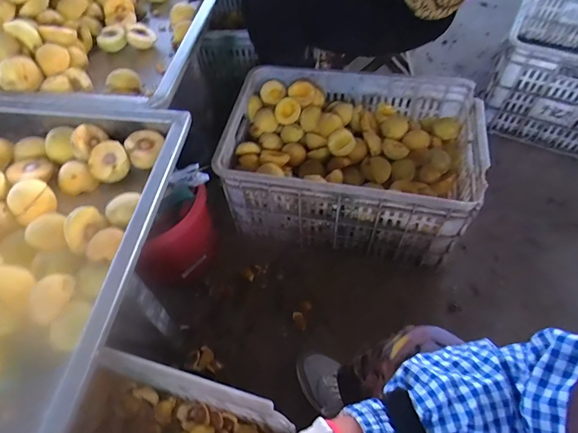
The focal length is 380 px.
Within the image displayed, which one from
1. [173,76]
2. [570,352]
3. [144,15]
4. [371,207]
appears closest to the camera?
[570,352]

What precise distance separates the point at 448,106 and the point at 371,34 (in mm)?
302

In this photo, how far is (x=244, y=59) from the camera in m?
1.09

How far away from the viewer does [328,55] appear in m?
1.29

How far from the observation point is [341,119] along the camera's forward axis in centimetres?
91.5

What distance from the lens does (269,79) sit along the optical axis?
955mm

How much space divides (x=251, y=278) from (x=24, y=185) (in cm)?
53.4

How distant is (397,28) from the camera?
1.00 m

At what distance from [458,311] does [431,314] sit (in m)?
0.06

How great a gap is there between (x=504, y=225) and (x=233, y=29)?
870 mm

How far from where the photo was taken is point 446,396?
30.1 cm

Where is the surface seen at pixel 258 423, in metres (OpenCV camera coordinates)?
(-0.054, 0.359, 0.663)

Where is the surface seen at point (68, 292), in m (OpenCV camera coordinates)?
(-0.262, 0.090, 0.446)

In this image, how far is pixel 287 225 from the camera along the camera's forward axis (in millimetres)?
900

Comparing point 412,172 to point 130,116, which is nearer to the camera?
point 130,116

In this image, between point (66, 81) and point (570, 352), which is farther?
point (66, 81)

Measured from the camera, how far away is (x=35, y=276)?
470 millimetres

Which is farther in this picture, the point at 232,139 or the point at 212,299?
the point at 212,299

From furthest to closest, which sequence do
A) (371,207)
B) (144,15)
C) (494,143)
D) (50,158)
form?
(494,143) → (144,15) → (371,207) → (50,158)

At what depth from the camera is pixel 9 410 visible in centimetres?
40.9

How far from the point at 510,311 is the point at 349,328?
0.39m

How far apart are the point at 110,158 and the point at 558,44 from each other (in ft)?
6.02

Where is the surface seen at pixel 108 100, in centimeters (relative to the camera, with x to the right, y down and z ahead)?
(-30.1, -19.4, 62.8)
